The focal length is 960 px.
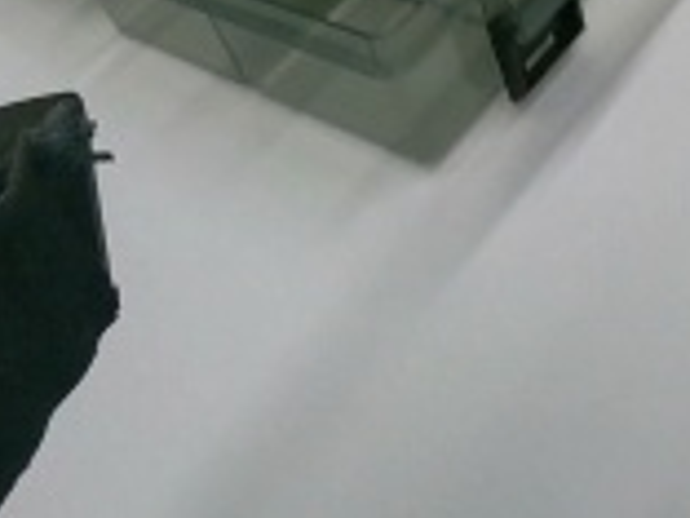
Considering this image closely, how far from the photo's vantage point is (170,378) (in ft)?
0.69

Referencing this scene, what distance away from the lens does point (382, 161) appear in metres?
0.23

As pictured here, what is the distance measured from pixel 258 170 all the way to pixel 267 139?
1.0 cm

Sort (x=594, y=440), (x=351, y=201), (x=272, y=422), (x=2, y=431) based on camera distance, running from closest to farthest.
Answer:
(x=2, y=431), (x=594, y=440), (x=272, y=422), (x=351, y=201)

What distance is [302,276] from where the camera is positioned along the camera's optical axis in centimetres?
21.5

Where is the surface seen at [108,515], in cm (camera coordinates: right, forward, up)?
(-4.4, 19.5, -4.9)

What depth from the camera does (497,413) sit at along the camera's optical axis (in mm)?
180

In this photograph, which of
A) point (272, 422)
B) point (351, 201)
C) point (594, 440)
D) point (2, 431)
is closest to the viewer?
point (2, 431)

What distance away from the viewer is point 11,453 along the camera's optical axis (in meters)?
0.08

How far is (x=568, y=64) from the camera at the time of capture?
22.6 centimetres

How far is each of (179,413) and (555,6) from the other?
11.8 cm

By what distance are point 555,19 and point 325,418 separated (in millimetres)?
101

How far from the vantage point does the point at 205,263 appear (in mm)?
226

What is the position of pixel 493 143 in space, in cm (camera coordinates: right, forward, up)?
(3.5, 21.9, 2.7)

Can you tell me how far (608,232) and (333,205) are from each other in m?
0.06

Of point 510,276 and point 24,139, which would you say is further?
point 510,276

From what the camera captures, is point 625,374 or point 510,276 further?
point 510,276

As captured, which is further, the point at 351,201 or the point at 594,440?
the point at 351,201

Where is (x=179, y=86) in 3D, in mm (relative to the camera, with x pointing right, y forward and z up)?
(-45, 269, 48)

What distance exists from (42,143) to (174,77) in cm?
19.1

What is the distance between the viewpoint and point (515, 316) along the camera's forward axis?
191mm

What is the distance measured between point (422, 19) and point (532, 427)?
0.268 ft

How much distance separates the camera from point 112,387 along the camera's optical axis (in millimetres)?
214
